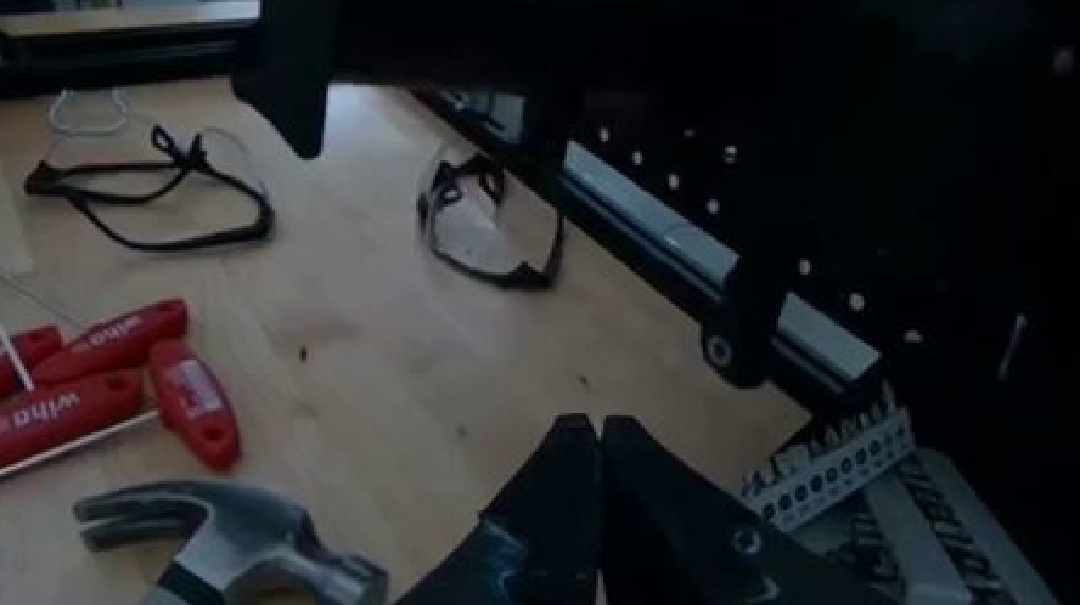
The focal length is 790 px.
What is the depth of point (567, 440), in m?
0.095
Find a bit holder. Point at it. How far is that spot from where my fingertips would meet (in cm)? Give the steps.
Where the fingertips would meet: pixel (590, 446), depth ≈ 10.9 cm
Bit holder: pixel (837, 465), depth ≈ 27.2 cm
Ahead = object depth − fingertip depth = 27.2 − 10.9 = 16.3 cm
Right of the fingertips ≈ 10.1 cm
Down from the fingertips ≈ 3.4 cm
Total distance = √(ahead² + right² + down²) = √(16.3² + 10.1² + 3.4²) = 19.5 cm
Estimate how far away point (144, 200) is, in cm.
47.8
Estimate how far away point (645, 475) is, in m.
0.084
